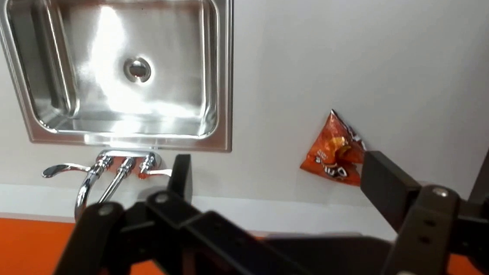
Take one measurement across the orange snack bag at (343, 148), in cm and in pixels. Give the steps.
Real size ~ 11.0 cm
Endpoints: (327, 178), (354, 131)
Apparent size = sqrt((354 - 327)**2 + (178 - 131)**2) = 54 px
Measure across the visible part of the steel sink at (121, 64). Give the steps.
Real size ~ 47.4 cm
Endpoints: (7, 64), (232, 64)
Apparent size = 232 - 7 = 225 px
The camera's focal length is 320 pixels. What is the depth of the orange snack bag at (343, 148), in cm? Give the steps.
Depth = focal length * real size / apparent size = 320 * 11.0 / 54 = 65.2 cm
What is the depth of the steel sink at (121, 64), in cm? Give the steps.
Depth = focal length * real size / apparent size = 320 * 47.4 / 225 = 67.4 cm
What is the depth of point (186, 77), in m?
0.739
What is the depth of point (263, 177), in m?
0.733
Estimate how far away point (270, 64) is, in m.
0.619
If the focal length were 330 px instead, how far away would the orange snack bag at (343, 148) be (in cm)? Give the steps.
Depth = focal length * real size / apparent size = 330 * 11.0 / 54 = 67.2 cm
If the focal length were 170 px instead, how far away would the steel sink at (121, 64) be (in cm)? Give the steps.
Depth = focal length * real size / apparent size = 170 * 47.4 / 225 = 35.8 cm
